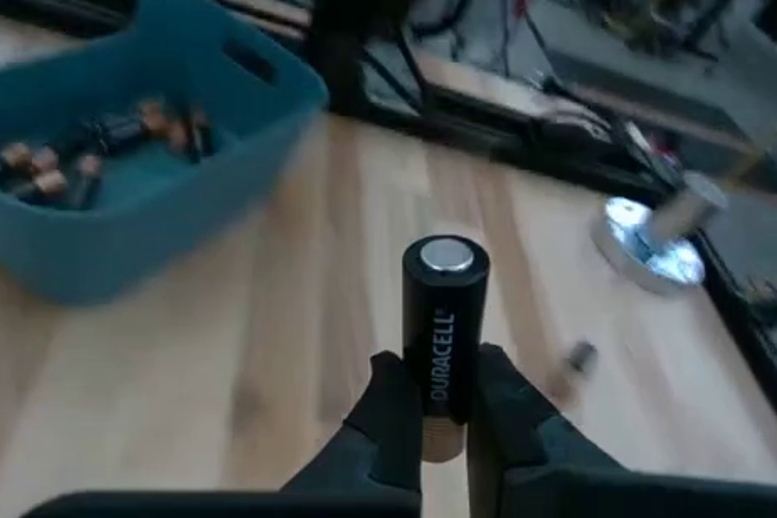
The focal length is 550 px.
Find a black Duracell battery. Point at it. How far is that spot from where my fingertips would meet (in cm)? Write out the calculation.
Where the fingertips would meet: pixel (416, 379), depth ≈ 10.9 cm
Black Duracell battery: pixel (446, 261), depth ≈ 8.5 cm
Forward = object depth - fingertip depth = 8.5 - 10.9 = -2.4 cm
Right of the fingertips ≈ 0.2 cm
Down from the fingertips ≈ -2.2 cm
Straight-line distance = √(forward² + right² + down²) = √((-2.4)² + 0.2² + (-2.2)²) = 3.3 cm
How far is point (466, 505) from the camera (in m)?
0.068
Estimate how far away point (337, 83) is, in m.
0.457
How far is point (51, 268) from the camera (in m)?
0.242
